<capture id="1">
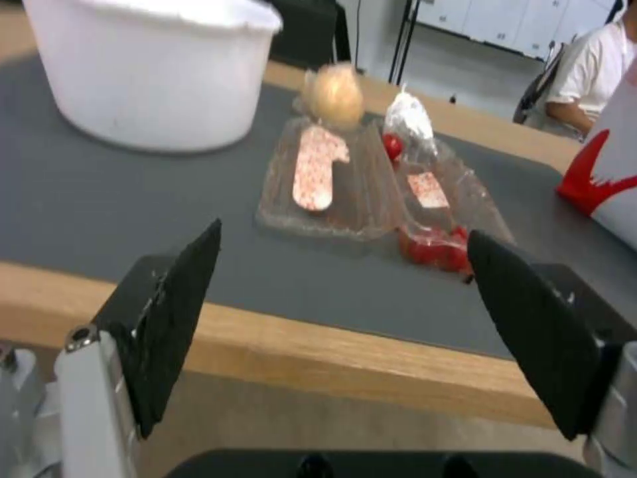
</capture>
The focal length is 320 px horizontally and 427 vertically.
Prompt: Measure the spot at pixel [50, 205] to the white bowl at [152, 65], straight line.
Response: 106 millimeters.

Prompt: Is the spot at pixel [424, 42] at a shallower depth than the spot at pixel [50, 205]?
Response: No.

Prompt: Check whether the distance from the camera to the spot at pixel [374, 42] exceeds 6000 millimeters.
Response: No.

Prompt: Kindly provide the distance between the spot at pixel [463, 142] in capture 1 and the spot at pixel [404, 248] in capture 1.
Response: 356 millimeters.

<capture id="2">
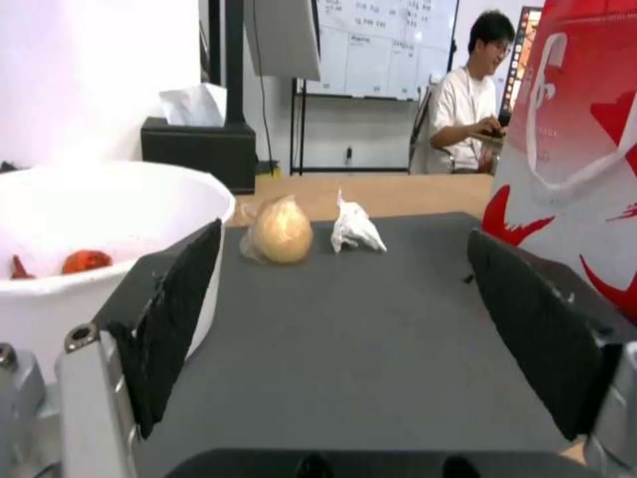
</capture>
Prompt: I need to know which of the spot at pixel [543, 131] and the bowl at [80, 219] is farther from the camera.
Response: The spot at pixel [543, 131].

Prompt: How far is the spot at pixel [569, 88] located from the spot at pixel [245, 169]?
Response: 509 millimeters.

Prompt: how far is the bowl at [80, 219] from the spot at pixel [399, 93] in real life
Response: 3072 millimeters.

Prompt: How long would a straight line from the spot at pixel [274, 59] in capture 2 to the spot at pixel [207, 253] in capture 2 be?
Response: 1876 millimeters.

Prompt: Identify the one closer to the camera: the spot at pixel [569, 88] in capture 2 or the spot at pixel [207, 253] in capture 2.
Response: The spot at pixel [207, 253] in capture 2.

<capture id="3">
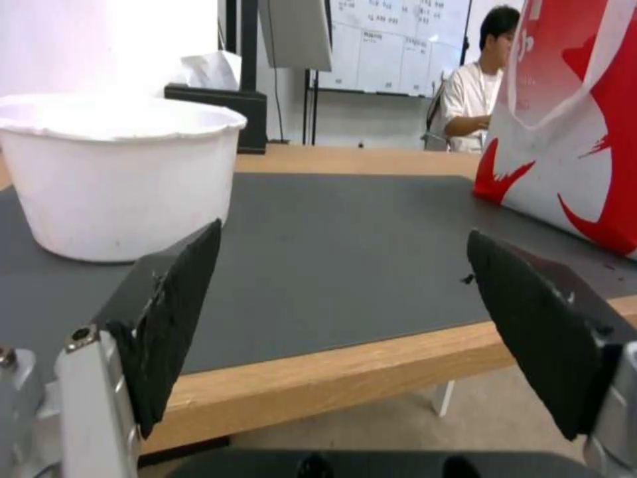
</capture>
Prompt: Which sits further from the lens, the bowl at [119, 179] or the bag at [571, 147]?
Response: The bag.

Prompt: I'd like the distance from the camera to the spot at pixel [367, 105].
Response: 3161 millimeters.

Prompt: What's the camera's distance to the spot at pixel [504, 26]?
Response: 1883 millimeters.

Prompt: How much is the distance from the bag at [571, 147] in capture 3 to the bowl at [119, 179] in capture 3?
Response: 536 millimeters.

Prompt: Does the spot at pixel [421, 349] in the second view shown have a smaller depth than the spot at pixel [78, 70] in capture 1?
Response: No.

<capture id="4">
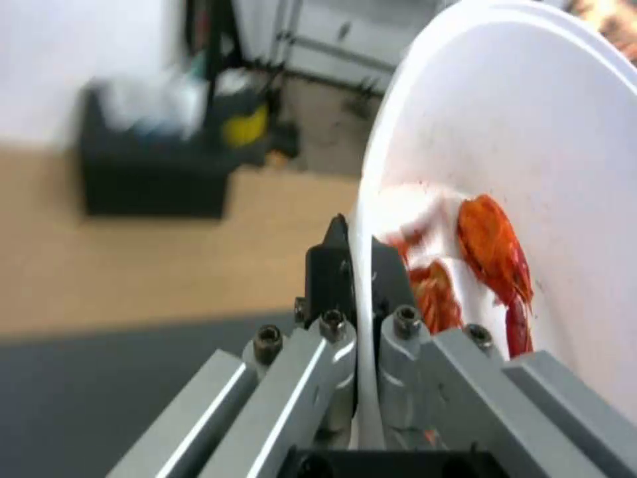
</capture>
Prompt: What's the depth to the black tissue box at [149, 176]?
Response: 440 millimeters.

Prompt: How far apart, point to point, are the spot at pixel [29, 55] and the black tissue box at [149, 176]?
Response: 200 millimeters.

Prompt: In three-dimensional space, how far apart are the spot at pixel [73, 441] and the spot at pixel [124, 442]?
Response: 44 millimeters.

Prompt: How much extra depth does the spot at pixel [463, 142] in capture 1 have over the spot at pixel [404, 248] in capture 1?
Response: 278 millimeters.

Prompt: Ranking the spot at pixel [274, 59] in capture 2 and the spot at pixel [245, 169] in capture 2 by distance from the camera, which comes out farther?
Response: The spot at pixel [274, 59] in capture 2.

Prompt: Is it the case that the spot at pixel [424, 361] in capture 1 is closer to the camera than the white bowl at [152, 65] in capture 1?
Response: Yes.

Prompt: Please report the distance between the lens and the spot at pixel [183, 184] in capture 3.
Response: 298 millimeters.

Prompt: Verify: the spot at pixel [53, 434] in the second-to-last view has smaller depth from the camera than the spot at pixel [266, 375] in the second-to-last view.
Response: Yes.

